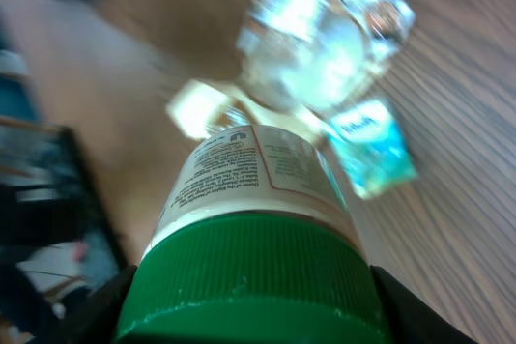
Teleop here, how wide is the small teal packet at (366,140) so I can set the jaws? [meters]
~0.052 m
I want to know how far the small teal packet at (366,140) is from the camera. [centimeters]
~25.4 cm
